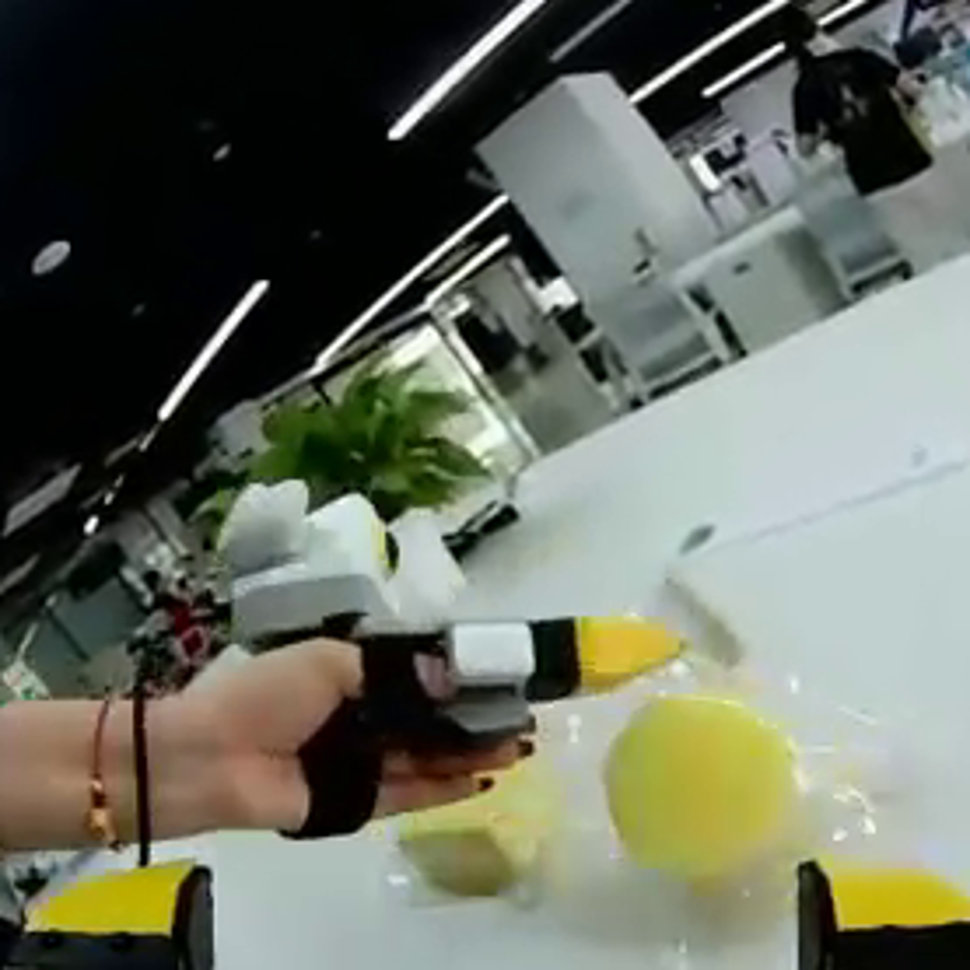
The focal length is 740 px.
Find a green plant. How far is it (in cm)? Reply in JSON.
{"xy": [376, 439], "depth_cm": 91.2}
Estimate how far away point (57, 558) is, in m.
5.41
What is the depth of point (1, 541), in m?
5.09
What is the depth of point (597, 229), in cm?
543.7
